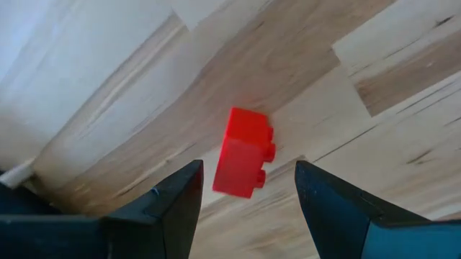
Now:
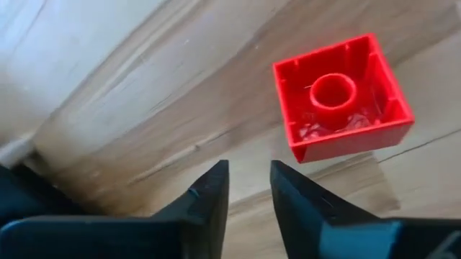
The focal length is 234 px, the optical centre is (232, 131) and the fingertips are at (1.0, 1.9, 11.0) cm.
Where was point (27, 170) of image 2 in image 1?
[27, 191]
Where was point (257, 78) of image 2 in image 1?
[205, 105]
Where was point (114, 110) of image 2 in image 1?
[100, 135]
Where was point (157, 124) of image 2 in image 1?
[135, 144]
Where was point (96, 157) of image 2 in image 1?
[86, 176]
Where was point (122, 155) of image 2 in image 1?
[108, 172]
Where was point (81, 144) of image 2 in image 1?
[73, 165]
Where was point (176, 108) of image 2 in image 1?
[149, 131]
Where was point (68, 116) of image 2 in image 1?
[63, 143]
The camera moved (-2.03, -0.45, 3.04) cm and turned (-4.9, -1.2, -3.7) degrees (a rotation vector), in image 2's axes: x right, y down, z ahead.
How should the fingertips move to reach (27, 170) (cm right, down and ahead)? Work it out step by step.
Same point in image 1: (27, 191)
Lens distortion: small
Corrected for the turn = (27, 191) rotated by (4.9, 1.2, 3.7) degrees = (36, 157)
Parallax in y = 157 − 170 = -13 px
Pixels from centre = 157 − 131 = 26 px
Depth = (focal length × move down − pixels from centre × move ahead) / parallax = (234 × (-0.45) − 26 × 3.04) / (-13) = (-105.3 − 79.04) / (-13) = -184.34 / (-13) = 14.2 cm
Right of the camera ≈ -12.6 cm
Down from the camera ≈ 2.4 cm
Offset = (right, down, depth) − fingertips = (-12.6, 2.4, 14.2) − (1.0, 1.9, 11.0) = (-13.6, 0.5, 3.2) cm
Between the fingers? no
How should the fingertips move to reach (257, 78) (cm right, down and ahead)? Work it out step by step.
Same point in image 1: (205, 105)
Lens distortion: small
Corrected for the turn = (205, 105) rotated by (4.9, 1.2, 3.7) degrees = (212, 83)
Parallax in x = 212 − 257 = -45 px
Pixels from centre = 212 − 232 = -20 px
Depth = (focal length × move right − pixels from centre × move ahead) / parallax = (234 × (-2.03) − (-20) × 3.04) / (-45) = (-475.02 − (-60.8)) / (-45) = -414.22 / (-45) = 9.2 cm
Right of the camera = (x − centre x) × depth / focal length = (257 − 232) × 9.2 / 234 = 1.0 cm
Down from the camera = (y − centre y) × depth / focal length = (78 − 131) × 9.2 / 234 = -2.1 cm
Offset = (right, down, depth) − fingertips = (1.0, -2.1, 9.2) − (1.0, 1.9, 11.0) = (0.0, -4.0, -1.8) cm
Between the fingers? no
